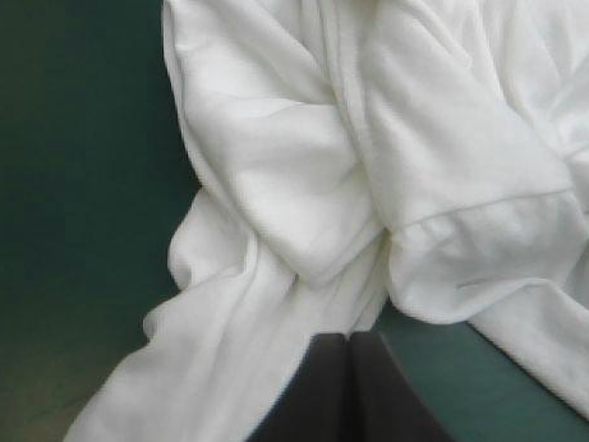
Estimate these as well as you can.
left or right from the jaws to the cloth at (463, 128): right
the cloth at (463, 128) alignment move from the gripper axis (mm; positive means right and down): [38, -24]
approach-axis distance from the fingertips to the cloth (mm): 102
